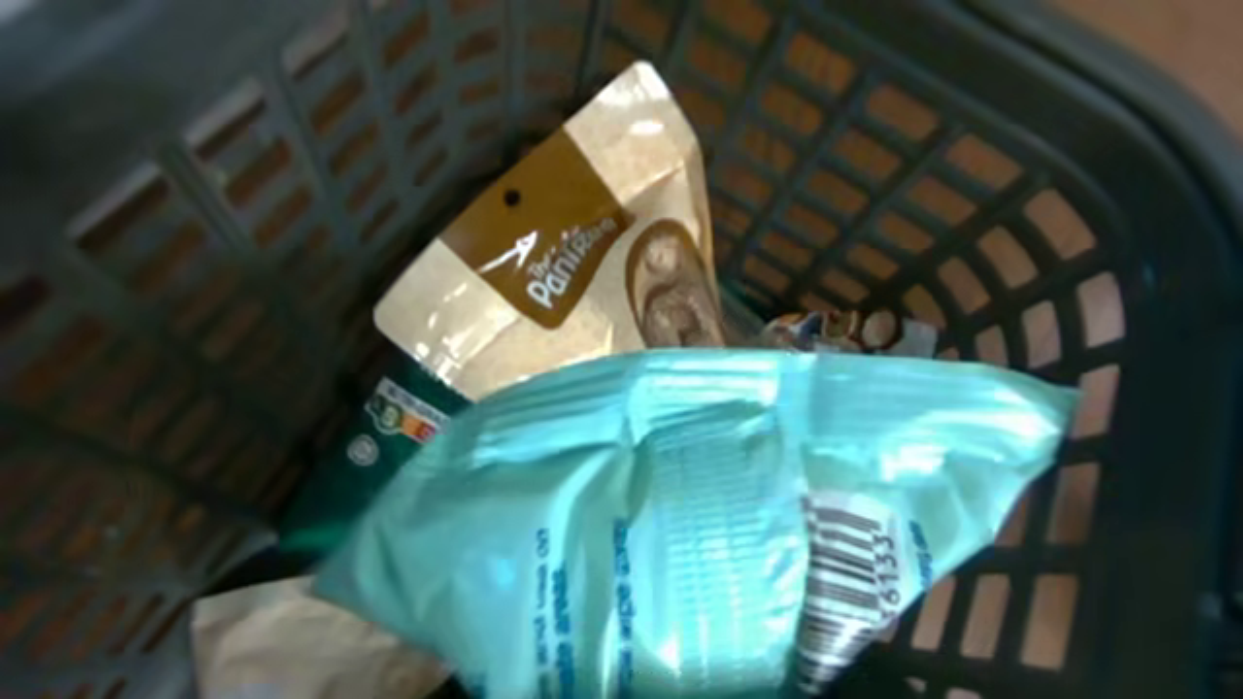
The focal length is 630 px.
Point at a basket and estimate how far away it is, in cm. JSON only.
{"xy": [974, 181], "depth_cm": 24.3}
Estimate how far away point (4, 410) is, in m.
0.16
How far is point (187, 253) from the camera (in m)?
0.19
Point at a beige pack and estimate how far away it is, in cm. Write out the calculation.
Pixel: (564, 278)
Edge pixels: (459, 391), (703, 181)
Size in the image = sqrt((703 - 459)**2 + (391 - 181)**2) = 322 px
Real size ~ 14.1 cm
Distance from the camera = focal length * real size / size in the image = 630 * 14.1 / 322 = 27.6 cm
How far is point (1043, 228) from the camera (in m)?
0.24
